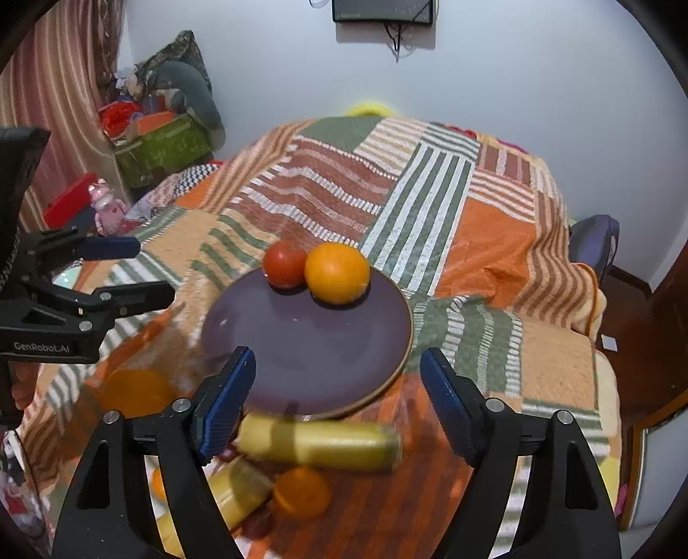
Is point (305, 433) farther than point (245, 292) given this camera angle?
No

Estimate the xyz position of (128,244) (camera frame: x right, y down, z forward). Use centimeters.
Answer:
(-16.8, -3.3, 16.6)

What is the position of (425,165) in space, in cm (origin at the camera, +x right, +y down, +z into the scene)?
(14.6, -19.4, 38.4)

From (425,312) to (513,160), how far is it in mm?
393

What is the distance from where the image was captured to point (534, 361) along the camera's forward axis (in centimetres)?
19.5

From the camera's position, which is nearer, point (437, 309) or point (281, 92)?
point (437, 309)

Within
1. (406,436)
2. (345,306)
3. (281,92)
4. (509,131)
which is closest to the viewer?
(406,436)

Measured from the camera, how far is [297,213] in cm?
32.7

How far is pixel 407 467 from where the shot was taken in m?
0.151

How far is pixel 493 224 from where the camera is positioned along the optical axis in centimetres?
30.4

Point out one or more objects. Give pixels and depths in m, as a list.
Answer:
- plate [309, 343]: 0.231 m
- green box [163, 146]: 1.012 m

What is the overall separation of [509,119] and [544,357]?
110.0 cm

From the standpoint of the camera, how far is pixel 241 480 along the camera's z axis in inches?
5.01

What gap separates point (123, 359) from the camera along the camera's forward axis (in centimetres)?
21.0

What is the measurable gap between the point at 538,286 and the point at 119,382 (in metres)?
0.430

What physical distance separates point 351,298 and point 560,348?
233 millimetres

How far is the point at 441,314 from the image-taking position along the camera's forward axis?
22.8 centimetres

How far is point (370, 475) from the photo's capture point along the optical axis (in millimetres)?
149
